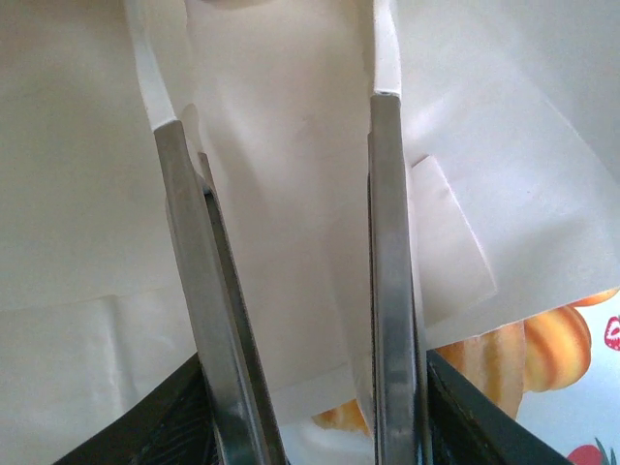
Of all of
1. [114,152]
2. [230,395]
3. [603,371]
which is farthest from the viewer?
[603,371]

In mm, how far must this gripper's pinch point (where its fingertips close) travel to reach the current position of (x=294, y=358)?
105

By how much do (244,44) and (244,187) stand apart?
0.226 feet

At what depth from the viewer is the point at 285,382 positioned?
19.3 cm

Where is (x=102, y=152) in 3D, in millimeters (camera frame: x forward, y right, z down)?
(196, -108, -40)

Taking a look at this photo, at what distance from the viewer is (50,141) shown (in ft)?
0.618

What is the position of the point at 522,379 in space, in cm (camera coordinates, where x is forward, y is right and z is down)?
(21.2, 12.0, 8.4)

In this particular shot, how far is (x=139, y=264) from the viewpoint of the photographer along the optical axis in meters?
0.194

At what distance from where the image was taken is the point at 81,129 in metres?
0.192

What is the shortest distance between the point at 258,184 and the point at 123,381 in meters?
0.113

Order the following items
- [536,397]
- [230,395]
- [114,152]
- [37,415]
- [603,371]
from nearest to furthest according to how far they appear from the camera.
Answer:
[230,395]
[37,415]
[114,152]
[536,397]
[603,371]

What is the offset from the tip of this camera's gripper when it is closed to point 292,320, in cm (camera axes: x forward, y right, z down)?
(10.2, -1.1, 1.4)

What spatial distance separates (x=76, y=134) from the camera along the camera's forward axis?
0.192m

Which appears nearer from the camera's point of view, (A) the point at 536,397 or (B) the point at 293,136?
(B) the point at 293,136

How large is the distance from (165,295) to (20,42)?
14.0cm

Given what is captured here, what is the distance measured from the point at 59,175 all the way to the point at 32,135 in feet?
0.076

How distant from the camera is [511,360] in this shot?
0.209 meters

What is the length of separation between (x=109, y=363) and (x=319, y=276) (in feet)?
0.354

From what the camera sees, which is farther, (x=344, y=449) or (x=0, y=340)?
(x=344, y=449)

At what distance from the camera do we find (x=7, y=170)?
0.181 metres

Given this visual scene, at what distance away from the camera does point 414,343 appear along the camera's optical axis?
2.97 inches

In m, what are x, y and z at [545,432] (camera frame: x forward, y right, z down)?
(0.275, 0.173, 0.148)

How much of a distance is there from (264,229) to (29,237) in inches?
4.36

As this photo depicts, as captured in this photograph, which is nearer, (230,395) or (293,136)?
(230,395)

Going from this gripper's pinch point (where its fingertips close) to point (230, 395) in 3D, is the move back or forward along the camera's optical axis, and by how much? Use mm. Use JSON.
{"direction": "back", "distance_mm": 23}

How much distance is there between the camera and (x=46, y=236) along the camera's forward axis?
18.0 centimetres

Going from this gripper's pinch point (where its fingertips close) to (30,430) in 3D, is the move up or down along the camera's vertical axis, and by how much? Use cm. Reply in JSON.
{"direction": "down", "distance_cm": 5.1}
